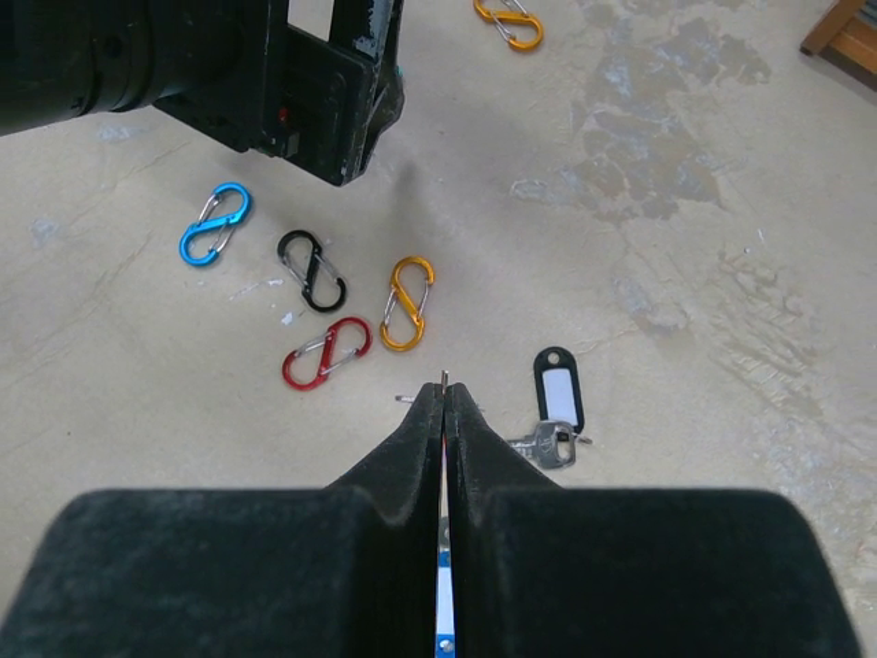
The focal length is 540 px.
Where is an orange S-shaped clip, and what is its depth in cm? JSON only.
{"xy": [400, 295], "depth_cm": 28.5}
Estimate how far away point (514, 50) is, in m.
0.318
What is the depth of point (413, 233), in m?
0.297
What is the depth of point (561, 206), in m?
0.299
